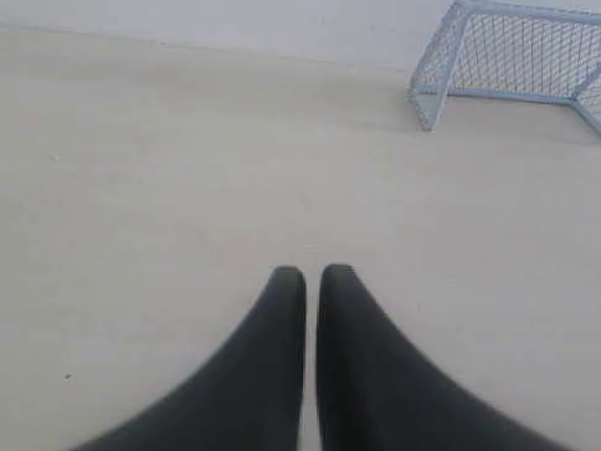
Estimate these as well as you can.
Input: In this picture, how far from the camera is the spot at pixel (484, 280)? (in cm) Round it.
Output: 42
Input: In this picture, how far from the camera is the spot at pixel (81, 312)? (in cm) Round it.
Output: 36
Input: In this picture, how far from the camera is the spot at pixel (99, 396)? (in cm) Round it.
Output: 32
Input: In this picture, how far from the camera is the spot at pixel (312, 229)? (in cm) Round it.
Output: 44
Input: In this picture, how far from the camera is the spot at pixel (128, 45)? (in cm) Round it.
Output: 67
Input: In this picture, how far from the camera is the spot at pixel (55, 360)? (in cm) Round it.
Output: 34
